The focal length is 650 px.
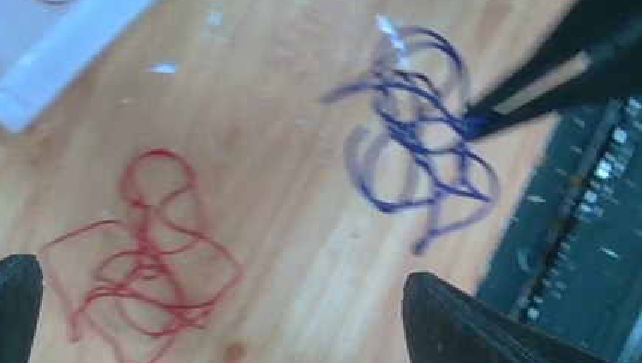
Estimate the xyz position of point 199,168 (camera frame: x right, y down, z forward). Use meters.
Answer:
(-0.072, -0.008, 0.376)

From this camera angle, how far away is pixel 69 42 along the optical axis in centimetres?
32.4

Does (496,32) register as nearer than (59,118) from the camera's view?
No

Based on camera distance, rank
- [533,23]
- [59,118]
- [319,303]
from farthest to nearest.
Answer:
[533,23] → [319,303] → [59,118]

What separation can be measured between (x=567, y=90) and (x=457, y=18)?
224 mm

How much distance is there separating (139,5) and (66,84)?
67 mm

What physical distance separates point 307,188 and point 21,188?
16.8 cm

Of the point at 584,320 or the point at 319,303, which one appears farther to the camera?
the point at 584,320

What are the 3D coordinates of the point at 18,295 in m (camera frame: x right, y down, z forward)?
(-0.063, 0.024, 0.127)

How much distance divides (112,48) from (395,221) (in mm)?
197

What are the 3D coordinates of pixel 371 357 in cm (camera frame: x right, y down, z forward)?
(2.9, 10.6, 39.5)

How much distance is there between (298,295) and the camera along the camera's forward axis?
0.387 metres

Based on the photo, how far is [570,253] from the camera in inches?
16.52

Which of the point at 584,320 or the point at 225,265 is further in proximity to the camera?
the point at 584,320

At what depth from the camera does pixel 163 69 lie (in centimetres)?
37.2

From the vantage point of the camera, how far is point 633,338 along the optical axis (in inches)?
16.61

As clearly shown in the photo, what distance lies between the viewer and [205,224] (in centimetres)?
37.6

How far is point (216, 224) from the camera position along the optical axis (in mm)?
378

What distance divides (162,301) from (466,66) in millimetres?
229

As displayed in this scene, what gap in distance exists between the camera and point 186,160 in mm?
374

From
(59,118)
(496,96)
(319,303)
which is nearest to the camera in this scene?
(496,96)

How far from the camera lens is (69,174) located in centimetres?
36.2

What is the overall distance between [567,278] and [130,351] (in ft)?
0.881
